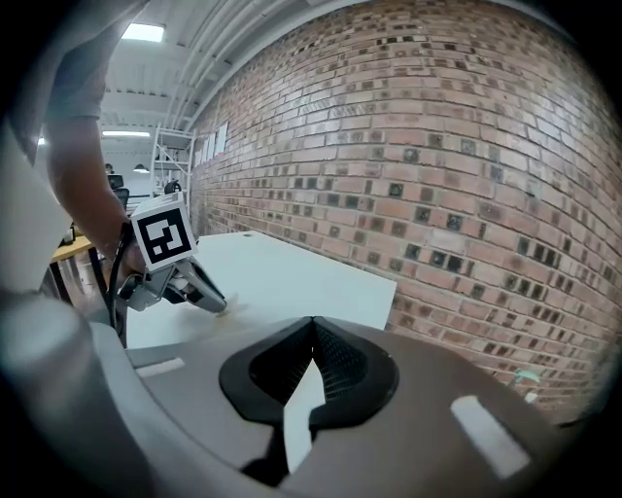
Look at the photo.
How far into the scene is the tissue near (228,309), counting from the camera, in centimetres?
24 cm
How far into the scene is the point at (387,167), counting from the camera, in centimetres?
41 cm
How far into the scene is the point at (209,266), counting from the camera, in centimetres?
38 cm
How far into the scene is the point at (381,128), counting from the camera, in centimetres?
39 cm
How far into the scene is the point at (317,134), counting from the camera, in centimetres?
53 cm
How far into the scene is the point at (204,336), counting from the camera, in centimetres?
17 cm
